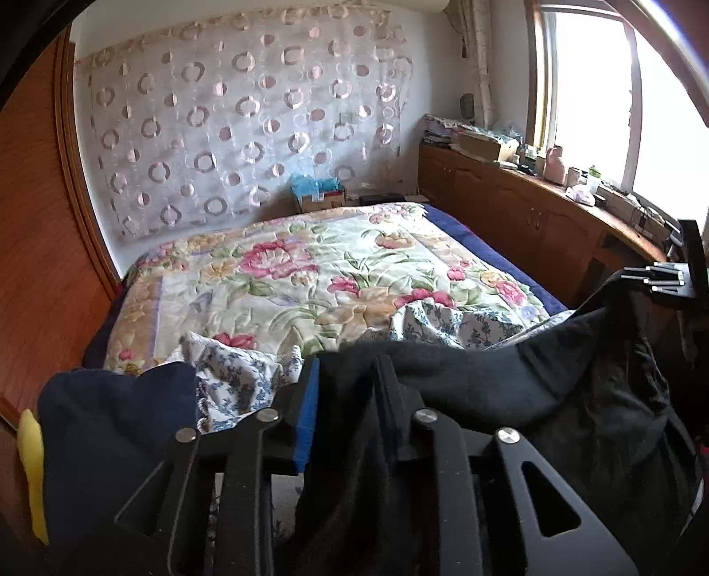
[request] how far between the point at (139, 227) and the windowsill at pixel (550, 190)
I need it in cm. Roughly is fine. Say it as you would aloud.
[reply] two hundred forty-two centimetres
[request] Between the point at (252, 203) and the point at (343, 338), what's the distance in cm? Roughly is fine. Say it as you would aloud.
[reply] one hundred forty centimetres
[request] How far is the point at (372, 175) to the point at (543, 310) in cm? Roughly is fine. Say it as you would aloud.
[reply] one hundred fifty-two centimetres
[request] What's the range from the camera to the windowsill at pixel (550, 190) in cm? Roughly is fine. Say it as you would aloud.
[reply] one hundred two centimetres
